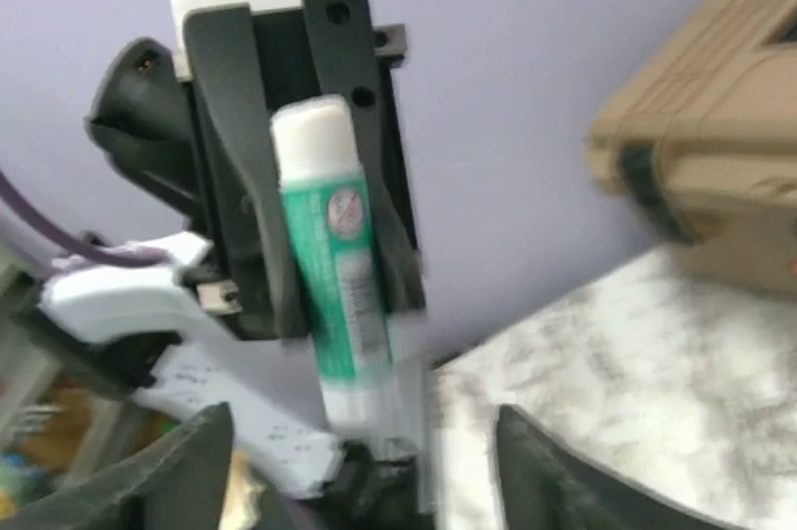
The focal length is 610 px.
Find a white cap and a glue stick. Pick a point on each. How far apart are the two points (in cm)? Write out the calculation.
White cap: at (313, 134), depth ≈ 13.0 cm
Glue stick: at (323, 184), depth ≈ 13.2 cm
Gap in the image plane ≈ 1.0 cm
Depth gap = 13.2 − 13.0 = 0.2 cm
Total distance = √(gap in the image plane² + depth gap²) = √(1.0² + 0.2²) = 1.0 cm
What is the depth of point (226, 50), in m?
0.185
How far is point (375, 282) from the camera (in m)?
0.140
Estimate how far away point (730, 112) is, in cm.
45.0
